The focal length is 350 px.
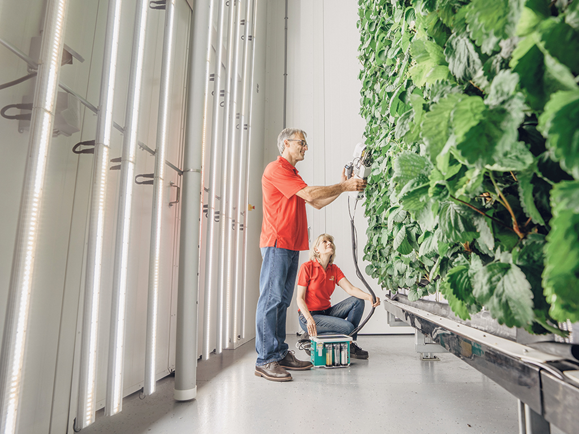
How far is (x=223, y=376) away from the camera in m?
2.37

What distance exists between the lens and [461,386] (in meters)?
1.91

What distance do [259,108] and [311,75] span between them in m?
0.88

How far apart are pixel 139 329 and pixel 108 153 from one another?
3.46ft

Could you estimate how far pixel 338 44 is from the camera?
14.6 feet

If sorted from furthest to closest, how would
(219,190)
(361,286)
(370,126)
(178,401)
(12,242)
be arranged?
(361,286) → (219,190) → (370,126) → (178,401) → (12,242)

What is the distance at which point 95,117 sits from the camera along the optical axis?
168cm

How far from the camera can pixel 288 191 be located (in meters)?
2.44

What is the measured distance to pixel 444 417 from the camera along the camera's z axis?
1501mm

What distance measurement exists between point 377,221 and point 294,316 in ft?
6.88

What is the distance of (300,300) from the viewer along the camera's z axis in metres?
3.02

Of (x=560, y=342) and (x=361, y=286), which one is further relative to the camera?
(x=361, y=286)

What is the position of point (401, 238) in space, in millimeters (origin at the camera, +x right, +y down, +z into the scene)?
(366, 69, 1104)

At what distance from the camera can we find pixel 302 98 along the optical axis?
4422 millimetres

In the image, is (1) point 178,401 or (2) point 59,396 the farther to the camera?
(1) point 178,401

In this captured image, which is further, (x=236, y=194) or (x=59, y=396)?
(x=236, y=194)

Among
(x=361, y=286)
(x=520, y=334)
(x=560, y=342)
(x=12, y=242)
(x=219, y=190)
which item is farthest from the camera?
(x=361, y=286)

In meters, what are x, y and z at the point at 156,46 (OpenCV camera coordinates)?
(-0.79, -1.04, 2.25)

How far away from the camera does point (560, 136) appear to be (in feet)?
0.88

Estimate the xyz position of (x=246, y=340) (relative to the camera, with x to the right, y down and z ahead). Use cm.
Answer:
(-41, 123, 358)

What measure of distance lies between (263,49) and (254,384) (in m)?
3.79

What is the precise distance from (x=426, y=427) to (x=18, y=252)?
1594 mm

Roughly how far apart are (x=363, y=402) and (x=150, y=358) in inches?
42.1
